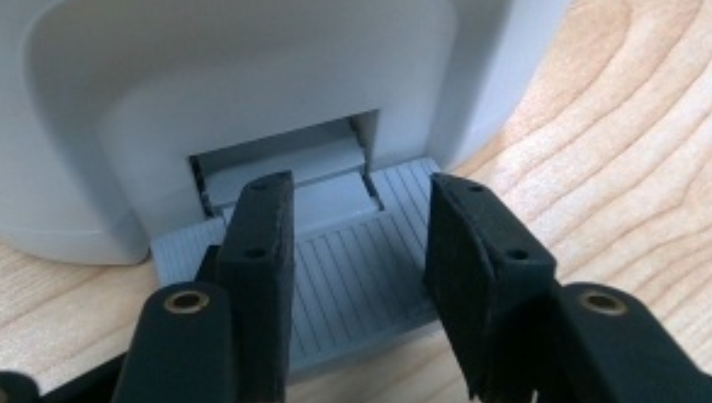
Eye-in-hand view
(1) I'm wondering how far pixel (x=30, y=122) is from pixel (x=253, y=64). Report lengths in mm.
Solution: That's roughly 34 millimeters.
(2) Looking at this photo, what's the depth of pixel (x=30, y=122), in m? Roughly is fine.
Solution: That's 0.07 meters.
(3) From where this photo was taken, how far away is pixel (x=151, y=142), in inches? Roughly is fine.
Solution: It's roughly 4 inches from the lens.
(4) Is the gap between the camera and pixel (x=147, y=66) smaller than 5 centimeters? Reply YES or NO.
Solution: NO
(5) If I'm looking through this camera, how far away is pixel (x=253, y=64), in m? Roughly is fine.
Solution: About 0.08 meters.
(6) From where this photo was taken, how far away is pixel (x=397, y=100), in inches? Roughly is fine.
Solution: Close to 4 inches.
